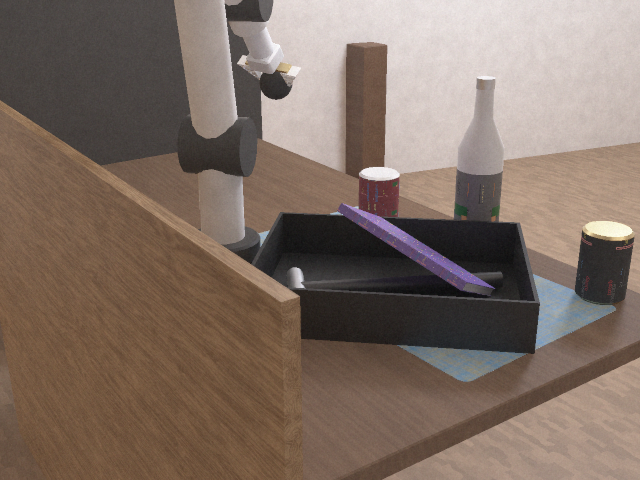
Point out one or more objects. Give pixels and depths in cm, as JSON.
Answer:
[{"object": "ball", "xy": [274, 86], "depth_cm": 158.9}]

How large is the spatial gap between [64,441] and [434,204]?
232.0cm

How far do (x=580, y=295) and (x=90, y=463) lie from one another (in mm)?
897

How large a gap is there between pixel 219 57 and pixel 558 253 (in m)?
2.167

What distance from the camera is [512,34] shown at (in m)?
4.001

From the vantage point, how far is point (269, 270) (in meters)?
1.272

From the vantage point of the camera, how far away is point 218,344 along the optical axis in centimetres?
84.0

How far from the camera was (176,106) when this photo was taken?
1.964 m

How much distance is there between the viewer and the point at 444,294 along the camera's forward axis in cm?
123.1

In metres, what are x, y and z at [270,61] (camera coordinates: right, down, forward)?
(-0.094, -0.340, 1.529)

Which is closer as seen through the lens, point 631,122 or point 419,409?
point 419,409

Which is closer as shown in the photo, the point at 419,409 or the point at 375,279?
the point at 419,409

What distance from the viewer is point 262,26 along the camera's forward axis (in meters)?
1.458

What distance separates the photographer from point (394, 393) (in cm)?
98.2

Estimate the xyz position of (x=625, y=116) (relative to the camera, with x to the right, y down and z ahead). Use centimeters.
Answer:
(169.9, -68.7, 446.1)

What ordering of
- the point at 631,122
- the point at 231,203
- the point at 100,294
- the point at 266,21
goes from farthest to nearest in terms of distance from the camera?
the point at 631,122
the point at 266,21
the point at 231,203
the point at 100,294

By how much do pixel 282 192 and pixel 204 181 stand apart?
41.3cm

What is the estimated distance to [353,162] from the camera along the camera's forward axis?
3835mm
